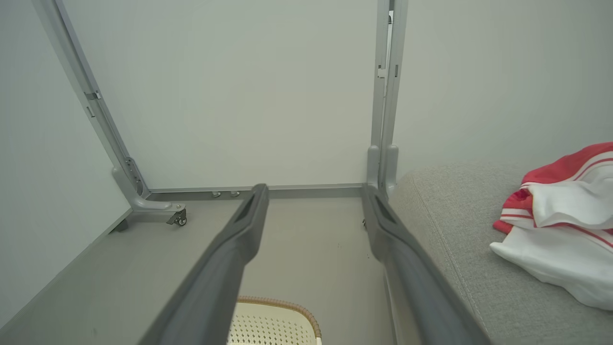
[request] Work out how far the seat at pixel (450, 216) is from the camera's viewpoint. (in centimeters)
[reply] approx. 34.9 cm
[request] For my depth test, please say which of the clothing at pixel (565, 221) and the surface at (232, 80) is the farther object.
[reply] the surface at (232, 80)
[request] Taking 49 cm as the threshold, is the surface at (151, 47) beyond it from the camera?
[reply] yes
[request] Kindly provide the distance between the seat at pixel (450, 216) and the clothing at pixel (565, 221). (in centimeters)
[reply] approx. 13.5 cm
